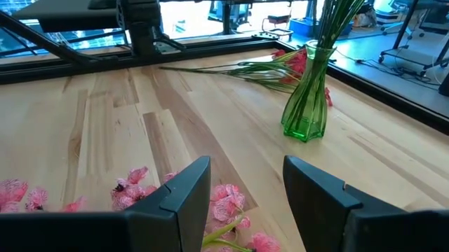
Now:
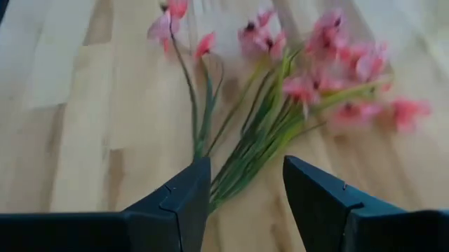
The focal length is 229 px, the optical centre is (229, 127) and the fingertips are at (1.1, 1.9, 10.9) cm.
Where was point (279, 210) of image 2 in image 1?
out of view
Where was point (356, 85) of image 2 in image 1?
[219, 227]
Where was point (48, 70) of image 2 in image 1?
out of view
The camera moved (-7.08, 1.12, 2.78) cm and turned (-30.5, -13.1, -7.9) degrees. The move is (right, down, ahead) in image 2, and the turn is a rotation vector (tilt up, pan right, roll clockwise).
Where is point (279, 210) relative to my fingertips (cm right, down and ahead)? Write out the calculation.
In image 1: out of view, so can't triangulate
Estimated depth ≈ 16.4 cm
Right of the camera = (x - centre x) · depth / focal length = (279 - 229) · 16.4 / 229 = 3.6 cm
Down from the camera = (y - centre y) · depth / focal length = (210 - 127) · 16.4 / 229 = 5.9 cm
From the fingertips = (right, down, depth) - fingertips = (3.6, 5.9, 16.4) - (1.1, 1.9, 10.9) = (2.5, 4.0, 5.5) cm
Would closing now pinch that exact spot? no
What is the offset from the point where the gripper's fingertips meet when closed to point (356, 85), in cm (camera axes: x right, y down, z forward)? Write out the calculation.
In image 1: (219, 227)
Lens distortion: small
Without the rotation = (219, 227) rotated by (30.5, 13.1, 7.9) degrees = (267, 101)
Parallax in x = 267 - 356 = -89 px
Pixels from centre = 267 - 229 = 38 px
Depth = (focal length · move right - pixels from centre · move ahead) / parallax = (229 · (-7.08) - 38 · 2.78) / (-89) = (-1621.32 - 105.64) / (-89) = -1726.96 / (-89) = 19.4 cm
Right of the camera ≈ 10.9 cm
Down from the camera ≈ -3.5 cm
From the fingertips = (right, down, depth) - fingertips = (10.9, -3.5, 19.4) - (1.1, 1.9, 10.9) = (9.8, -5.4, 8.5) cm
Would closing now pinch that exact spot? no
